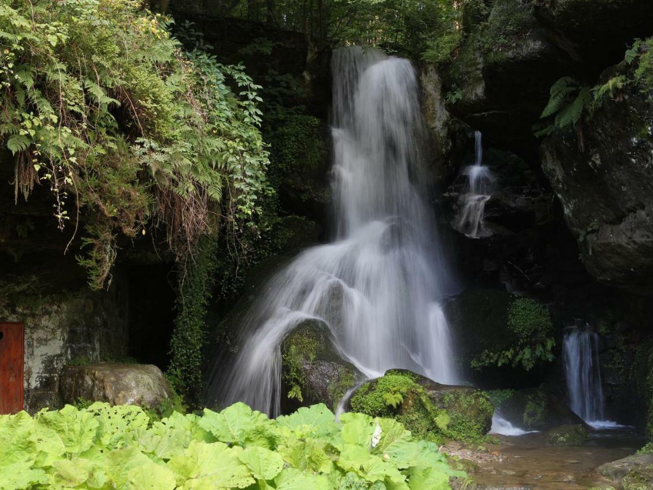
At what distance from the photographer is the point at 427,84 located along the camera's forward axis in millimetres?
14172

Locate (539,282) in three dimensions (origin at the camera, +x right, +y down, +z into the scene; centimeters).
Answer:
(463, 81, 1321)

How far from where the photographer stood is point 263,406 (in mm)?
9262

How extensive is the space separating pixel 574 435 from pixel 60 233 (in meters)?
7.76

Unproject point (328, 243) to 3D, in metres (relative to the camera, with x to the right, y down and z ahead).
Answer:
(0.04, -0.04, 13.42)

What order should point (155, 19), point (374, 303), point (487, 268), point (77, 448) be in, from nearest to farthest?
point (77, 448) < point (155, 19) < point (374, 303) < point (487, 268)

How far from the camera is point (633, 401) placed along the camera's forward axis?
10.7 meters

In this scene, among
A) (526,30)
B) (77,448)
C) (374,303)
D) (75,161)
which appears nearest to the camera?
(77,448)

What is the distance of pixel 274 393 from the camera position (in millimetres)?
9180

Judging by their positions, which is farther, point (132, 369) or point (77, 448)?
point (132, 369)

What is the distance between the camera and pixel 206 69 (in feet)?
28.2

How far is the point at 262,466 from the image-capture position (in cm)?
217

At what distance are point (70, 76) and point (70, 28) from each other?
20.1 inches

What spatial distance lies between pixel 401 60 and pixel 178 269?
302 inches

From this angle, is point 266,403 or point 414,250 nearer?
point 266,403

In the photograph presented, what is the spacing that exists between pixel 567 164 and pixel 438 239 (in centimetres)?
480

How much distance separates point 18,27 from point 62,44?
62cm

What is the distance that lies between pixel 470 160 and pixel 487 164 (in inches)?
18.2

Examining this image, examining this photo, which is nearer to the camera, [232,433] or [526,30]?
[232,433]

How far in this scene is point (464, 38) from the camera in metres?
11.4

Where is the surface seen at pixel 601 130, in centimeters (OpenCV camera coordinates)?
(367, -153, 815)

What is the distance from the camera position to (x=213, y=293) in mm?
12273

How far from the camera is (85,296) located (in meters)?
9.53
